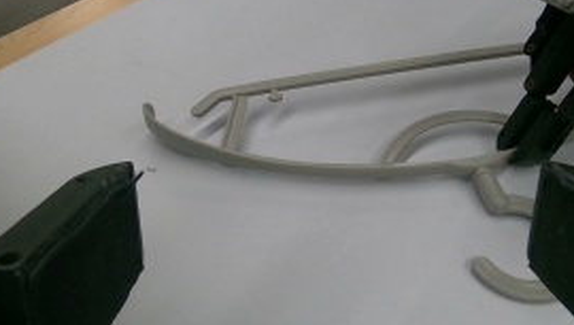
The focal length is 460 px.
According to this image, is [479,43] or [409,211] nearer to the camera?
[409,211]

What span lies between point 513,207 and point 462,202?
2.8cm

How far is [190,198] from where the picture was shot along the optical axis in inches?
11.60

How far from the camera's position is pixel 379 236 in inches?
10.51

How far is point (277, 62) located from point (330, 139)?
0.101 meters

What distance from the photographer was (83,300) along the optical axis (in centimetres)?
7.5

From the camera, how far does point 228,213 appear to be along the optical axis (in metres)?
0.284

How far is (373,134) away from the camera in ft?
1.058

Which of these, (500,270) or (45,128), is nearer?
(500,270)

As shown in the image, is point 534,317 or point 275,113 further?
point 275,113

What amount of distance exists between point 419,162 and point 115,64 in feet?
0.875

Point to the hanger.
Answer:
[317, 166]

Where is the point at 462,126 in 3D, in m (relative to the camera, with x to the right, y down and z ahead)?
(0.123, -0.025, 0.323)

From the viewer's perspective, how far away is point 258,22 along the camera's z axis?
43.1 centimetres

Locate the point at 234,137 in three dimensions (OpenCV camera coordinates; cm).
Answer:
(-3.7, -1.8, 32.4)

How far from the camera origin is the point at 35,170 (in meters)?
0.319

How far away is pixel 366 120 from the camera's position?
33.3 cm

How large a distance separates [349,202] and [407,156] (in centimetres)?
5.6
